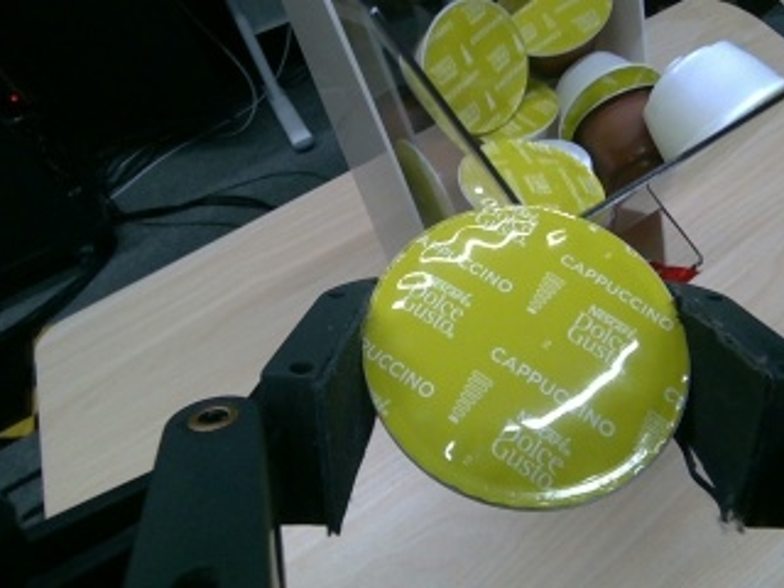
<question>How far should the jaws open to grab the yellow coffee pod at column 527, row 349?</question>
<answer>5.2 centimeters</answer>
